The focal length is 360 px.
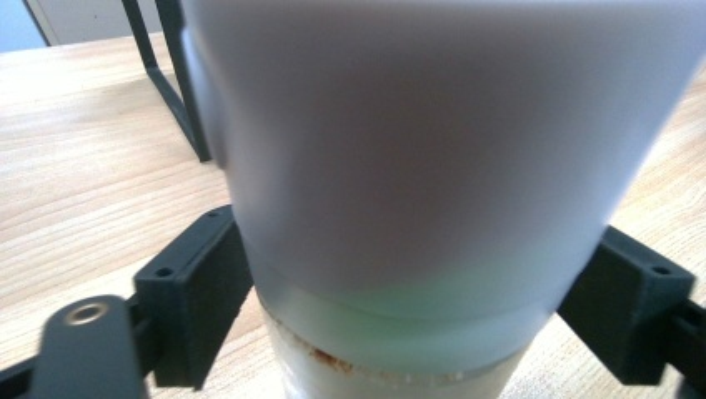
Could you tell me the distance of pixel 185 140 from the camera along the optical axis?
1.067 feet

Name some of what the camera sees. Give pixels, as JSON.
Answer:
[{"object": "jar", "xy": [417, 167]}]

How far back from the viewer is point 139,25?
16.08 inches
